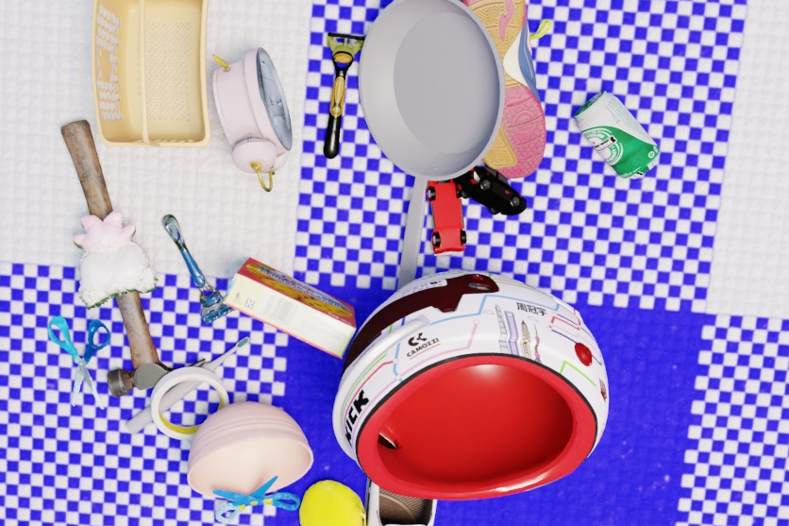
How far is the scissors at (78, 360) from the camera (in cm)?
104.3
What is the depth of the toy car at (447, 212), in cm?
102.5
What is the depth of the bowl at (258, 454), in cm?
102.6
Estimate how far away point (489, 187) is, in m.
0.988
